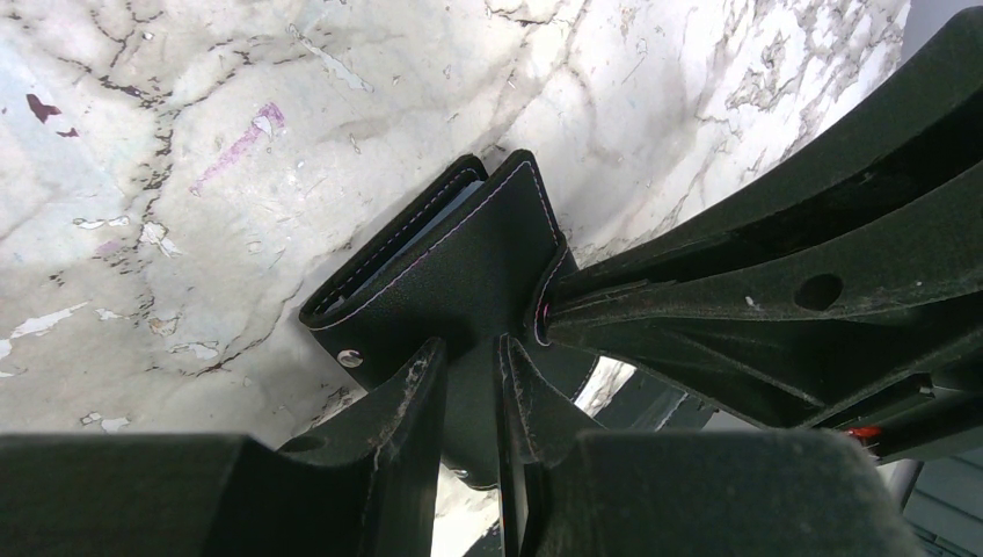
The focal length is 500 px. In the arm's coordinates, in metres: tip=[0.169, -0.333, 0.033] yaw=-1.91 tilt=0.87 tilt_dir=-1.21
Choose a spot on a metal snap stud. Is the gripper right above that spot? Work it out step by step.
Metal snap stud: at (348, 357)
Going straight down, the gripper lands at: (457, 339)
Gap right in the picture ~ -0.034 m
Gap up in the picture ~ 0.005 m, ignoring height (the point only appears below the landing spot because of the viewpoint)
Picture right, in the arm's axes = (cos(yaw), sin(yaw)) = (cos(-1.91), sin(-1.91)) = (-0.333, -0.943)
Picture up, in the arm's axes = (-sin(yaw), cos(yaw)) = (0.943, -0.333)
Move = gap right * picture right + gap up * picture up = -0.034 * (-0.333, -0.943) + 0.005 * (0.943, -0.333) = (0.016, 0.030) m
Target = tip + move = (0.169, -0.333) + (0.016, 0.030) = (0.185, -0.303) m
Length of the move = sqrt(0.016**2 + 0.030**2) = 0.034 m
Lined up (within 0.02 m)? 0.034 >= 0.02, so no
